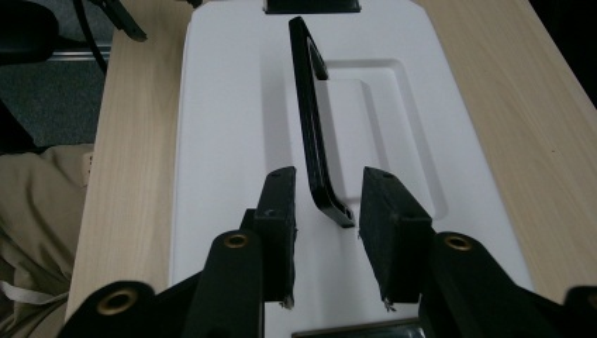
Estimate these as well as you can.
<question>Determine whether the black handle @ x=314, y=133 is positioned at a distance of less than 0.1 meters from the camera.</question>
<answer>no</answer>
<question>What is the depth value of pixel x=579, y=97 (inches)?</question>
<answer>It's roughly 15.3 inches from the lens.</answer>
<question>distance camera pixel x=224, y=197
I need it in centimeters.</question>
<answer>Approximately 15.5 centimeters.</answer>
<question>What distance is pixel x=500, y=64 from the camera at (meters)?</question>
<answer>0.402 meters, roughly.</answer>
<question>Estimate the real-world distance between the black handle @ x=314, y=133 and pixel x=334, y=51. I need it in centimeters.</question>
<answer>The distance is about 9.7 centimeters.</answer>
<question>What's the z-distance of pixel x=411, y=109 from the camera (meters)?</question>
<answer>The camera is 0.191 meters from pixel x=411, y=109.</answer>
